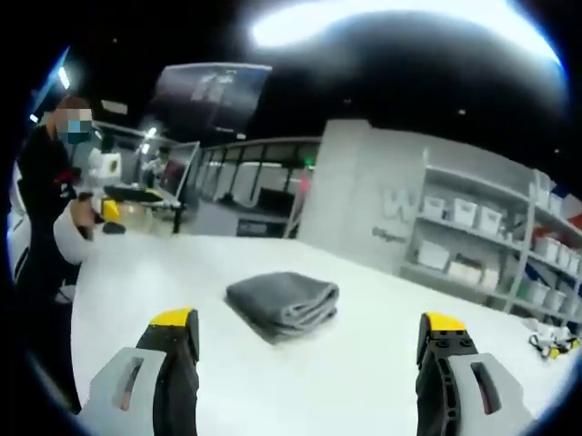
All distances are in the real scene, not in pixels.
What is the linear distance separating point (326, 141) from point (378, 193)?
1179 mm

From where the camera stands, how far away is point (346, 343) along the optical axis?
316mm

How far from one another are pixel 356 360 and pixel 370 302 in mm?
294

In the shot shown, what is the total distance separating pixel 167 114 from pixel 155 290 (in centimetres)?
74.7

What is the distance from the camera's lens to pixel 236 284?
361 mm

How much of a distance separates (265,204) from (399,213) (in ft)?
8.656

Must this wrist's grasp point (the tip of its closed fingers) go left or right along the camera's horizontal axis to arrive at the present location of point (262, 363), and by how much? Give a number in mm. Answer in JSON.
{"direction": "left", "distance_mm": 71}

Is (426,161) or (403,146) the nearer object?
(426,161)

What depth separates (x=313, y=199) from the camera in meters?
2.964

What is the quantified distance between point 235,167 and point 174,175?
4.932 m

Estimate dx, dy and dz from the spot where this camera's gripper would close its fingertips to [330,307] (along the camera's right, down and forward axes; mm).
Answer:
(45, 116, 251)

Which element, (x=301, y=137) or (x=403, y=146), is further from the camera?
(x=301, y=137)

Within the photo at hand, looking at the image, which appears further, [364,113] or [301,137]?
[301,137]

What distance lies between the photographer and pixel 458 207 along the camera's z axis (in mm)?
1512

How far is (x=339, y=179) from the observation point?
2780mm

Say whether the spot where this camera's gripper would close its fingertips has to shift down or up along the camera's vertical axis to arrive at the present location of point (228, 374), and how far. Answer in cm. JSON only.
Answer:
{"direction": "down", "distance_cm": 13.7}

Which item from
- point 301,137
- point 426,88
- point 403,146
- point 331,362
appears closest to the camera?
point 331,362

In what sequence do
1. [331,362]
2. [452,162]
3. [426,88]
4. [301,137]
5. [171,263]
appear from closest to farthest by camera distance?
[331,362] < [171,263] < [426,88] < [452,162] < [301,137]

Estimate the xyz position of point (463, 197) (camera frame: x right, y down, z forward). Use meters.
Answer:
(2.155, -0.387, 1.929)

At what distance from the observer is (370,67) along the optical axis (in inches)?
63.63

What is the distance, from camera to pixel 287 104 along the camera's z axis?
305.9cm

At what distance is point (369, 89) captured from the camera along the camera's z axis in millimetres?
2041

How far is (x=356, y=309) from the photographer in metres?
0.477

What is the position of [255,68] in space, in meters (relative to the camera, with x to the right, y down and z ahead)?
(-0.197, -0.650, 0.579)

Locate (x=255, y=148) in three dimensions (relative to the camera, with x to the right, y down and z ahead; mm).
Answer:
(-1282, -2090, 4787)

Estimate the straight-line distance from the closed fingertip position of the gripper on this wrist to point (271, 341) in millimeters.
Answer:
215

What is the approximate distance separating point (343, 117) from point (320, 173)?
1.077 meters
